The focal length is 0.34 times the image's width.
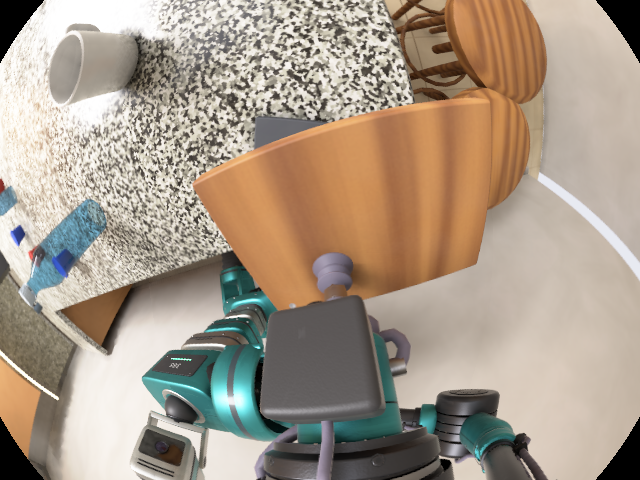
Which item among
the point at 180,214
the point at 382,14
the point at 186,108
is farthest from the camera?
the point at 180,214

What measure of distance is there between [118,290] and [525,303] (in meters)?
2.717

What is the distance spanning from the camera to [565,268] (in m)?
0.524

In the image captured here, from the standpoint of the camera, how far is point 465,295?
0.696 m

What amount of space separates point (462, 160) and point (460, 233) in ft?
0.163

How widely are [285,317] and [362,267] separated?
7.9cm

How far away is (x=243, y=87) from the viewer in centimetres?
18.8

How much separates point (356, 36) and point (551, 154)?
1953mm

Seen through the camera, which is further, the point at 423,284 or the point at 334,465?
the point at 423,284

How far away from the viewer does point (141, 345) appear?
3.305ft

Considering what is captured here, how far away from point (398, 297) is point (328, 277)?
783 millimetres

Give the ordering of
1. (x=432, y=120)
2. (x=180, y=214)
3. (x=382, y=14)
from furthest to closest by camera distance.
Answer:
(x=180, y=214)
(x=382, y=14)
(x=432, y=120)

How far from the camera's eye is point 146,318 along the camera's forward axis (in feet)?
3.974

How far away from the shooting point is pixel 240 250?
122 mm

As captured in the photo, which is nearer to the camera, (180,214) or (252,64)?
(252,64)

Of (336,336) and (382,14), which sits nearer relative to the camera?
(336,336)

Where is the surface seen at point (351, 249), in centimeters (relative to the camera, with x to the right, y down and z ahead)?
(1.8, 0.5, 12.5)

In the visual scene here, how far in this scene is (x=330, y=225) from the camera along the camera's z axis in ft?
0.376

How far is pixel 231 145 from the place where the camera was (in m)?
0.229

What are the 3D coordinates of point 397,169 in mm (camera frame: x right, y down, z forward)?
(37, -33, 96)

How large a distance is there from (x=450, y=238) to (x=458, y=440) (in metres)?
0.246

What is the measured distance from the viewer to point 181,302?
4.022 feet

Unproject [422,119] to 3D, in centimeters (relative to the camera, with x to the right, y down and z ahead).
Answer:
(4.6, -5.4, 8.1)
